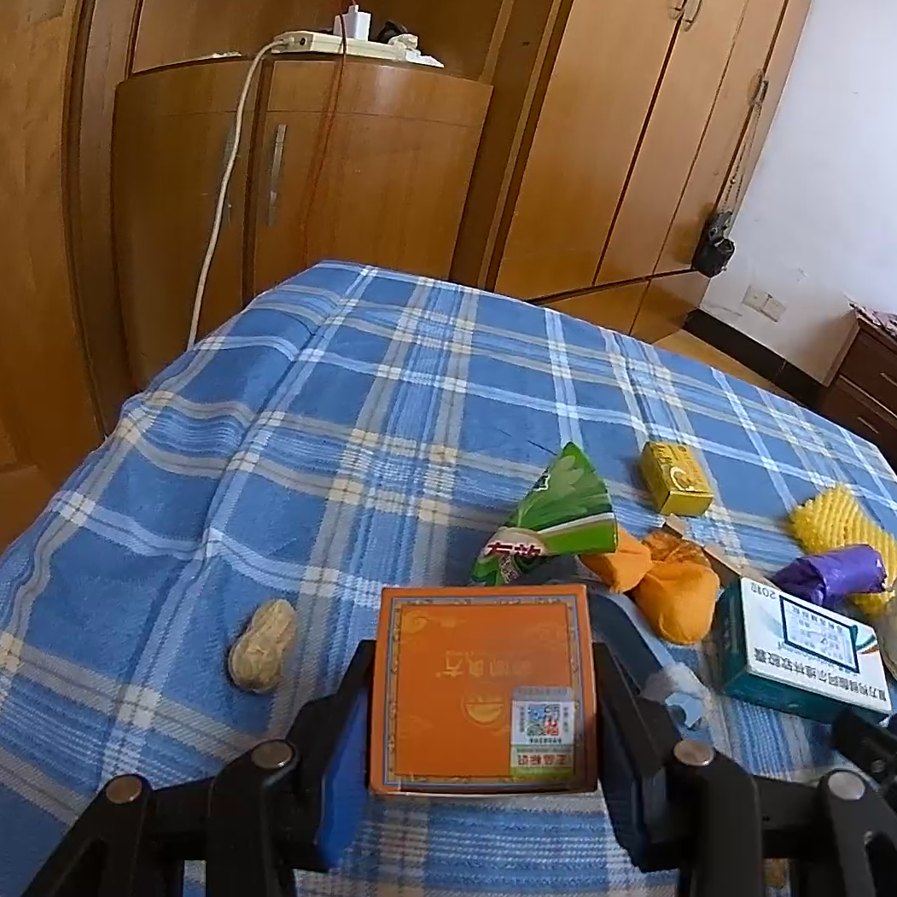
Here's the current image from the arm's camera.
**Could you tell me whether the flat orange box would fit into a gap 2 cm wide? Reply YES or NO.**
NO.

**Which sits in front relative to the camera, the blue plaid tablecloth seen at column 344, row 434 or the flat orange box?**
flat orange box

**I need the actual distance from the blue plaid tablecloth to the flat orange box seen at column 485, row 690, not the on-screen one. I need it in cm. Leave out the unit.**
17.1

